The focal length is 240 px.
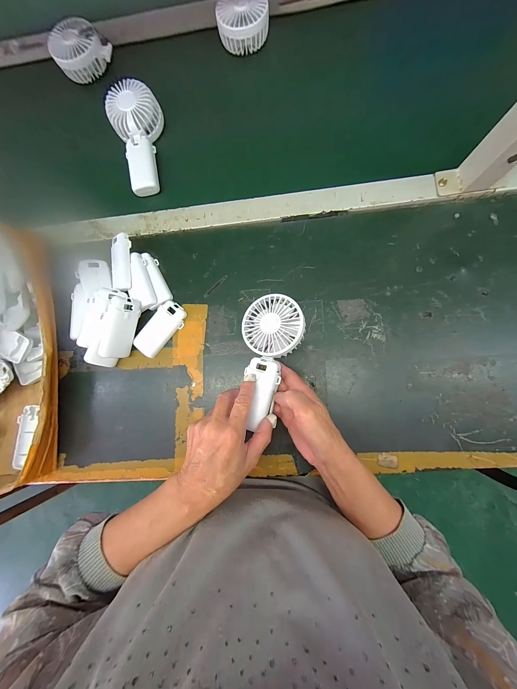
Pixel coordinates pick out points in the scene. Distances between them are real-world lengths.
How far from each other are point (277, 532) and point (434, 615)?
0.149m

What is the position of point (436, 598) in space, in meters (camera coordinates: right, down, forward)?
(0.167, 0.239, 0.223)

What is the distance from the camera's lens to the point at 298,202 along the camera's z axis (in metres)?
0.386

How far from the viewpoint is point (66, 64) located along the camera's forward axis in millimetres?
432

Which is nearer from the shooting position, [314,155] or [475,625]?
[475,625]

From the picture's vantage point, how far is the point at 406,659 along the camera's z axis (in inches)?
6.46

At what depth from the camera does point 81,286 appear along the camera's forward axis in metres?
0.380

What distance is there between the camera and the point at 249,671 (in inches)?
6.22

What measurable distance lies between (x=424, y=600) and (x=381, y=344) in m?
0.278

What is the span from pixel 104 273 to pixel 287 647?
1.577 ft

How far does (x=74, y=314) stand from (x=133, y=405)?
0.172 m

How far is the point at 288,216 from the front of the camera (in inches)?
15.33

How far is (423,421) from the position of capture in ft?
1.109

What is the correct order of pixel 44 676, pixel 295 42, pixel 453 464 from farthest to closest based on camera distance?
pixel 295 42, pixel 453 464, pixel 44 676

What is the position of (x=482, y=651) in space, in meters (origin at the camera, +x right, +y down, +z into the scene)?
(0.167, 0.229, 0.177)

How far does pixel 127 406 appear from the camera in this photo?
0.384 m

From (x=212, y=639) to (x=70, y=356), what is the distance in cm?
41.4

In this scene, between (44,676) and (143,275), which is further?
(143,275)

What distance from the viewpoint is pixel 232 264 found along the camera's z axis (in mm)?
394

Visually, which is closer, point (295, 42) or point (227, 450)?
point (227, 450)

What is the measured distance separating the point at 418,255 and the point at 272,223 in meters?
0.235

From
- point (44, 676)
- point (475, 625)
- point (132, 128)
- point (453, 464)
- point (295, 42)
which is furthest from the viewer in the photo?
point (295, 42)

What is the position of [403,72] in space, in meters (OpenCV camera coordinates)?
(0.284, -0.534, 0.465)
